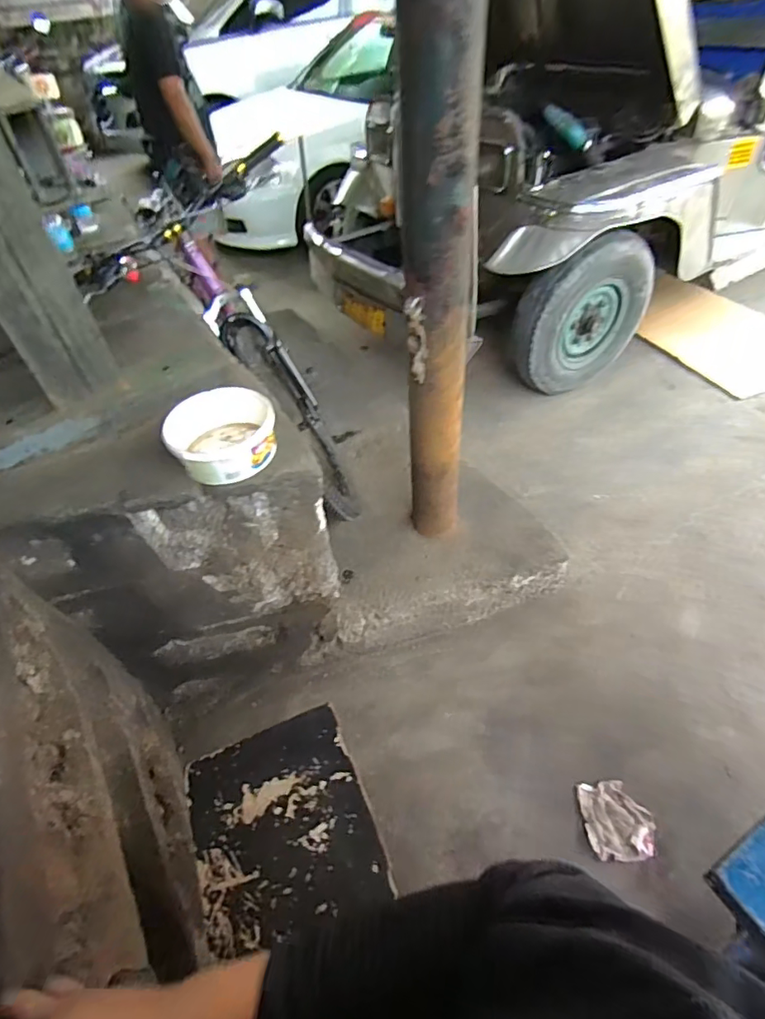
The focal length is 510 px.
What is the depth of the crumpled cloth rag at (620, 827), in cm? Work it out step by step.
Endpoints: (615, 780), (615, 862)
True span ≈ 19.8 cm
Span in the image = 862 - 780 = 82 px
Distance = focal length × true span / span in the image = 510 × 19.8 / 82 = 123.1 cm
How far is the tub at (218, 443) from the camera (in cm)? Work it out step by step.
Endpoints: (161, 436), (276, 437)
True span ≈ 22.1 cm
Span in the image = √((276 - 161)² + (437 - 436)²) = 115 px
Distance = focal length × true span / span in the image = 510 × 22.1 / 115 = 98.0 cm
